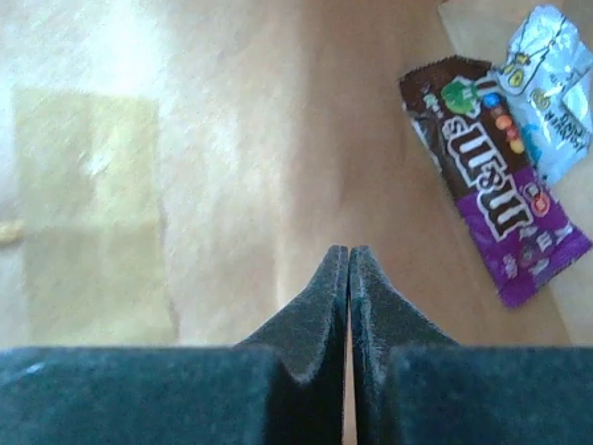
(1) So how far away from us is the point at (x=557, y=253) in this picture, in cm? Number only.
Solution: 27
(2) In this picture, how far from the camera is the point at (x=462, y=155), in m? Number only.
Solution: 0.27
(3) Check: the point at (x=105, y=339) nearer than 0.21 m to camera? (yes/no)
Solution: yes
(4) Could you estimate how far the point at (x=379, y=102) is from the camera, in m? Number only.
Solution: 0.25
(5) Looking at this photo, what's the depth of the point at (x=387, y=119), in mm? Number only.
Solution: 257
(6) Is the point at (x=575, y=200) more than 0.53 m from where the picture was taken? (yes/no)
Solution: no
